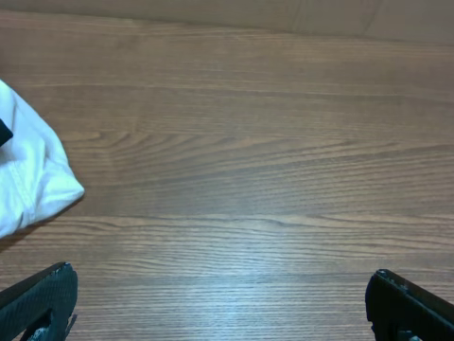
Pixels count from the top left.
How much do the fingers need to go left or right to get in line with the white garment located at 20,186? Reply in plain English.
Answer: 21.0 centimeters left to line up with the white garment located at 20,186.
Project the fingertip-to-white garment located at 20,186 vector onto the approach axis: how long is it? Tell me briefly.
Answer: Close to 20.5 centimeters.
